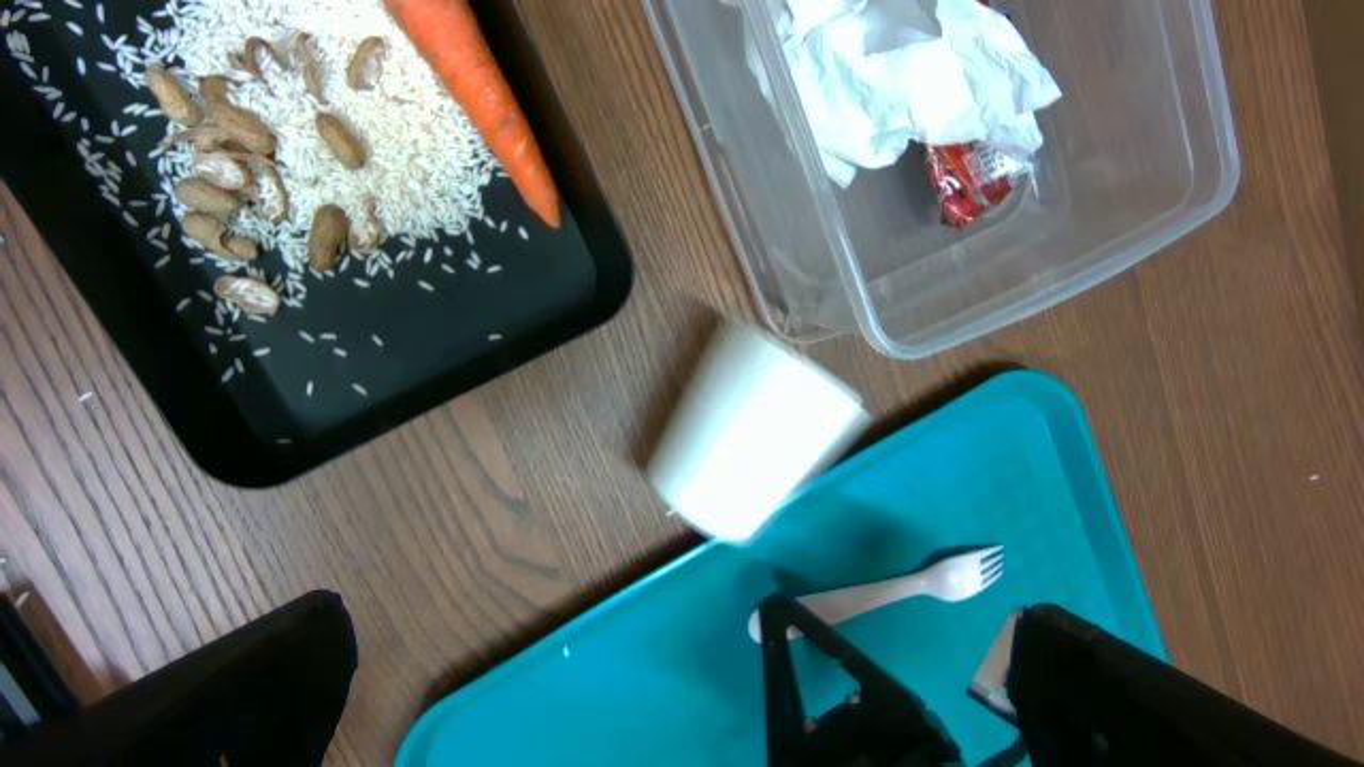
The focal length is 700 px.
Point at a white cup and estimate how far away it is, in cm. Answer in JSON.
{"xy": [770, 418], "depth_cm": 30.6}
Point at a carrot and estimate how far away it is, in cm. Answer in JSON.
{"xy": [452, 60], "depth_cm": 27.6}
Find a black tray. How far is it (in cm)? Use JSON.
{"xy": [465, 331], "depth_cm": 31.6}
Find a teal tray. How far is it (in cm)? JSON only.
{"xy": [631, 691], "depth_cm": 35.8}
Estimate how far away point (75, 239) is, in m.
0.265
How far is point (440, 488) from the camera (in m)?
0.324
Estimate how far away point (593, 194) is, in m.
0.324
